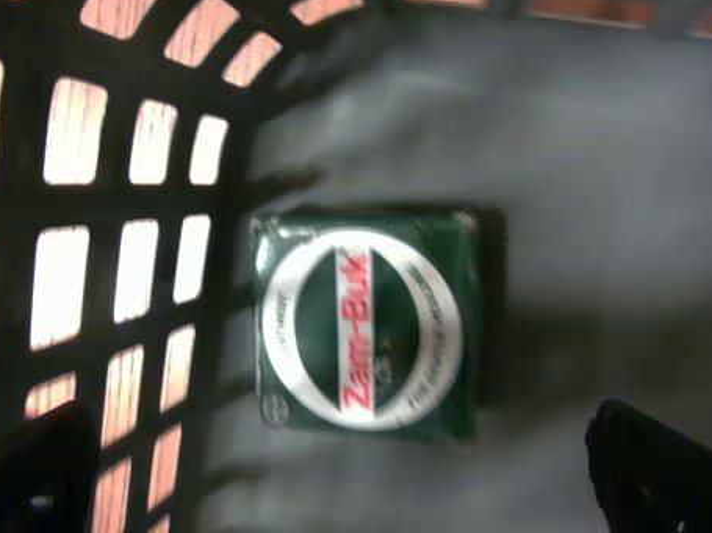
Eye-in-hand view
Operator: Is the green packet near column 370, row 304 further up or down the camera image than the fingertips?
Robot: Up.
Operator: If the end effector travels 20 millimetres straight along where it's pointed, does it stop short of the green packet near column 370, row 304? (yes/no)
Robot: Yes.
